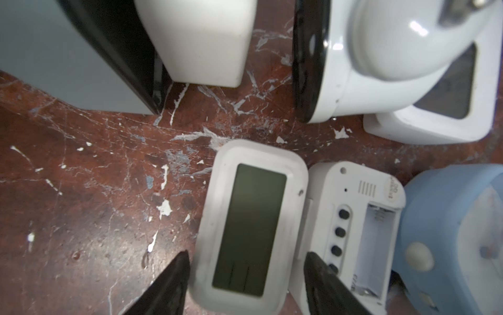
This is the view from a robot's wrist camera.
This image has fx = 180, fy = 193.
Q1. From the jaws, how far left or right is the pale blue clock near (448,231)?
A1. 4.2 in right

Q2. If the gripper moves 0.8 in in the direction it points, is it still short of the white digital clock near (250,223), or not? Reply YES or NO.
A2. NO

